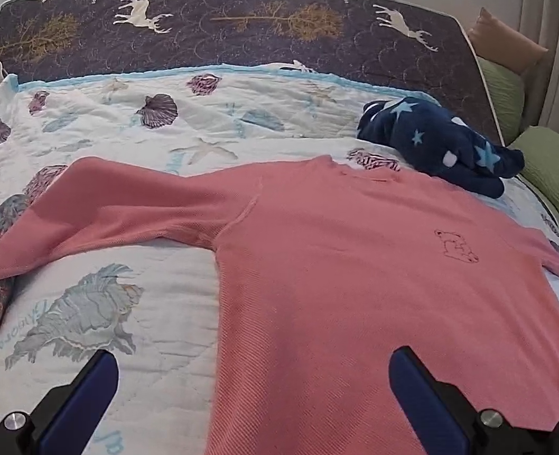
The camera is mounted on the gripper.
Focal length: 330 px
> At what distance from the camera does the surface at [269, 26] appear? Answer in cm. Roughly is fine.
That's 96 centimeters.
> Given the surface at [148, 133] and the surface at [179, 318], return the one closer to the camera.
That would be the surface at [179, 318].
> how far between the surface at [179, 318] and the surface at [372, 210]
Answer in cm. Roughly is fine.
Around 24 centimeters.
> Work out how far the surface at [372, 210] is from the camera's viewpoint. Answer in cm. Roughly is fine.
It's about 36 centimeters away.
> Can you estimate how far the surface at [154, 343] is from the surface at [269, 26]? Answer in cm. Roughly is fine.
That's roughly 108 centimeters.
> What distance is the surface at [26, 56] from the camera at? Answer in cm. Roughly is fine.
It's about 81 centimeters away.
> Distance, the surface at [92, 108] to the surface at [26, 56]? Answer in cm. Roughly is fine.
approx 53 centimeters
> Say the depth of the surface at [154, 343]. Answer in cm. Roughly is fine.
Close to 20 centimeters.
